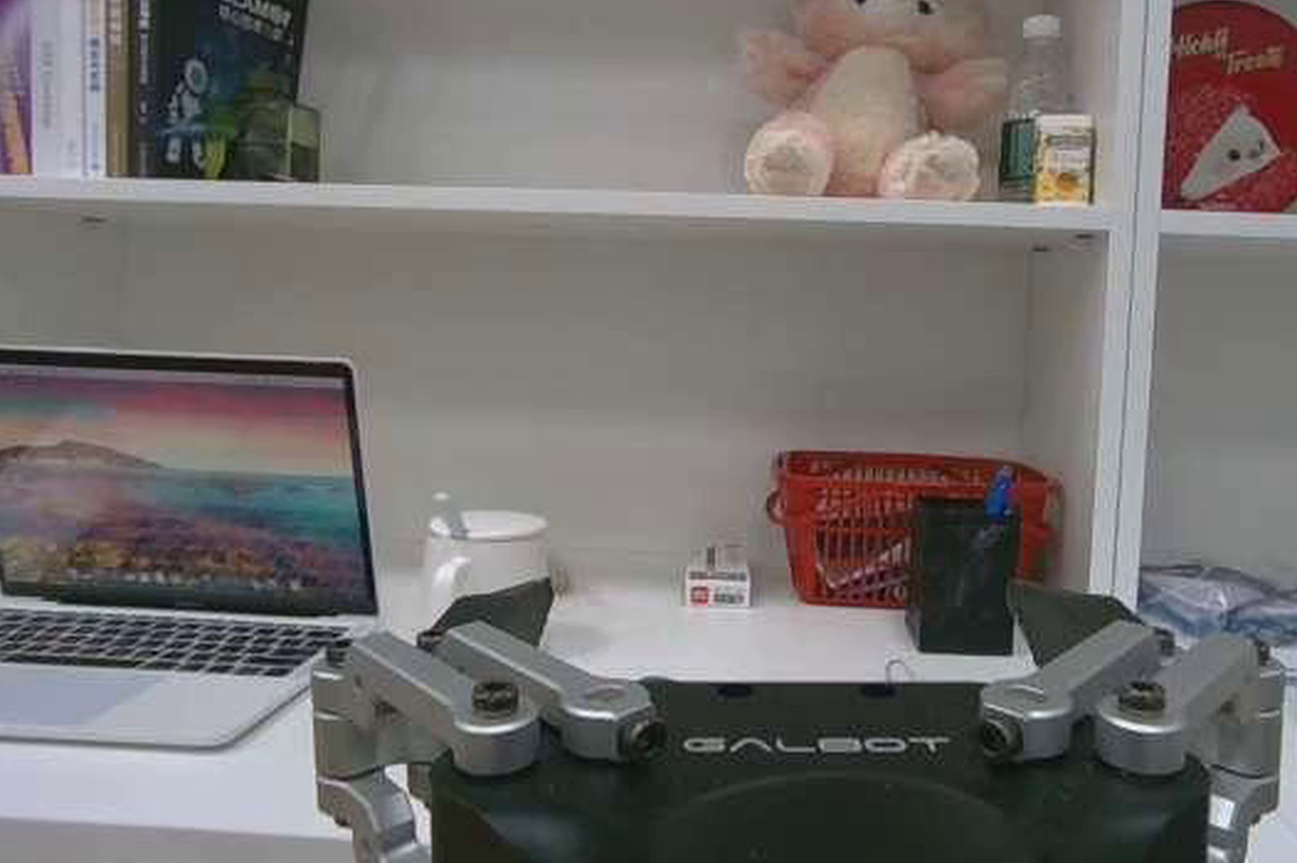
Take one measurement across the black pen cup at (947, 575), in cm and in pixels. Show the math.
Actual size ≈ 7.4 cm
Edge pixels: (911, 573), (1009, 580)
Apparent size = √((1009 - 911)² + (580 - 573)²) = 98 px
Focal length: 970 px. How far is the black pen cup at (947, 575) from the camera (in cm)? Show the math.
Depth = focal length × actual size / apparent size = 970 × 7.4 / 98 = 73.2 cm
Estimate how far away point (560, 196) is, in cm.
75.4
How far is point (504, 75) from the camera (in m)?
0.989
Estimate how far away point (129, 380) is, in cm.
67.6
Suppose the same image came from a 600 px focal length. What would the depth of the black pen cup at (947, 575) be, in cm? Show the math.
Depth = focal length × actual size / apparent size = 600 × 7.4 / 98 = 45.3 cm
